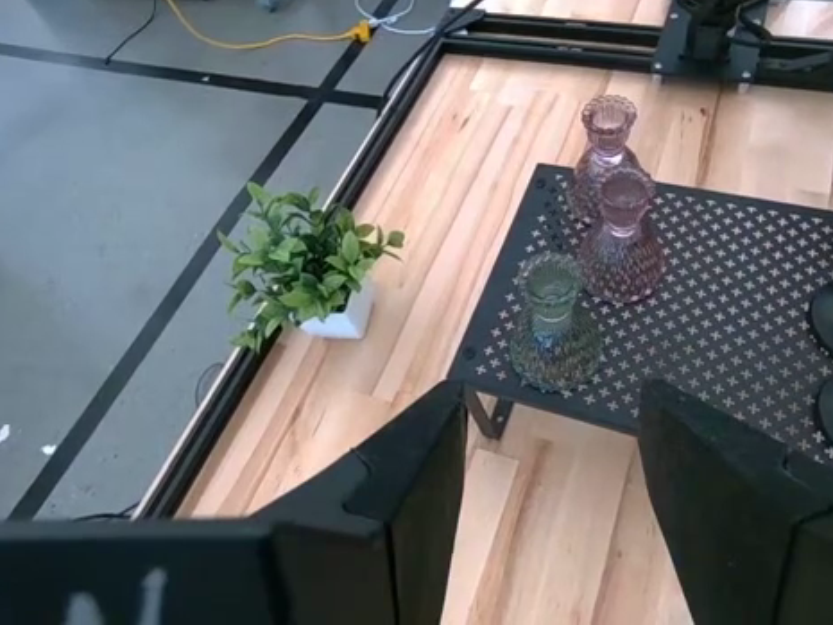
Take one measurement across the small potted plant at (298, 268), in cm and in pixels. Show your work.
Actual size ≈ 12.9 cm
Opposite edges: (270, 335), (325, 207)
Size in pixels = √((325 − 270)² + (335 − 207)²) = 139 px
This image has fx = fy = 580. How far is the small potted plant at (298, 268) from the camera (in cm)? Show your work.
Depth = focal length × actual size / size in pixels = 580 × 12.9 / 139 = 53.8 cm
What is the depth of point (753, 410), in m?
0.380
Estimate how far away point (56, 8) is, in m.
2.782
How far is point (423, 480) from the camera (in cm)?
7.0
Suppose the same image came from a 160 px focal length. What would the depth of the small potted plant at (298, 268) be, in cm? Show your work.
Depth = focal length × actual size / size in pixels = 160 × 12.9 / 139 = 14.8 cm
